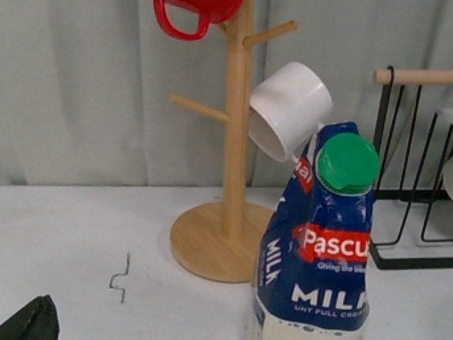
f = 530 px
forward distance from fingertips along the approach axis to the wooden mug tree (m) = 0.357
side offset from the fingertips to the wooden mug tree (m) = left: 0.006
the green cap lateral position vs fingertips (m) = right: 0.059
